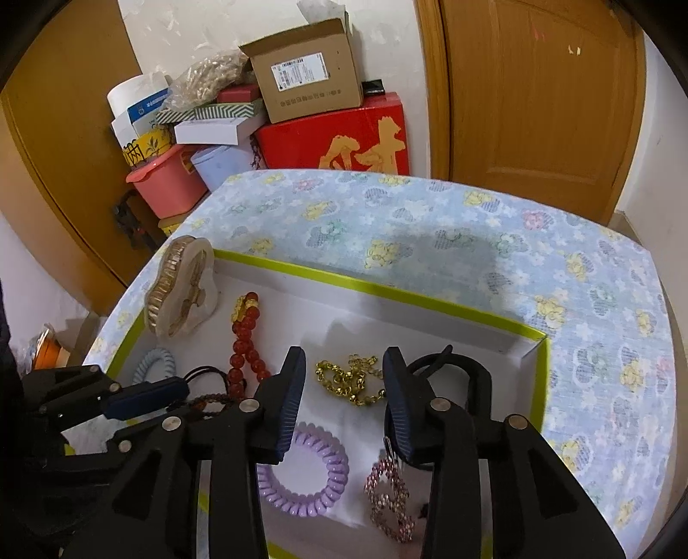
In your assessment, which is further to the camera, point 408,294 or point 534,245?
point 534,245

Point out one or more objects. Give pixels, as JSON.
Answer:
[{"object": "gold chain", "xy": [351, 380]}]

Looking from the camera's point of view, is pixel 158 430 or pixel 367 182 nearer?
pixel 158 430

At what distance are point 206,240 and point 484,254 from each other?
0.718 ft

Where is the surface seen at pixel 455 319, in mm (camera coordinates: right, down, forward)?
(60, 16, 132)

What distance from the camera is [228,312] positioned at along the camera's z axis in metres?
0.197

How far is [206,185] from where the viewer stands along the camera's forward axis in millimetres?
675

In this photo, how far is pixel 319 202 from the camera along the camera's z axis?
263 mm

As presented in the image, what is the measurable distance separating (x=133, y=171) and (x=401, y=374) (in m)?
0.934

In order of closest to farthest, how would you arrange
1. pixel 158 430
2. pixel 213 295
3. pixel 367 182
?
1. pixel 158 430
2. pixel 213 295
3. pixel 367 182

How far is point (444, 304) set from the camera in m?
0.132

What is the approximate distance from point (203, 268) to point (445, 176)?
86.0 cm

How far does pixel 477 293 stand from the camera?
0.166m

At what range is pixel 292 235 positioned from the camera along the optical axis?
0.239 meters

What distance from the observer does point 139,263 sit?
69.2 cm

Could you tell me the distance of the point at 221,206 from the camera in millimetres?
313

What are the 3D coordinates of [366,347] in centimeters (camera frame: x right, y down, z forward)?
(1.4, 3.6, 15.7)

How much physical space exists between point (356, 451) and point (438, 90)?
0.836m
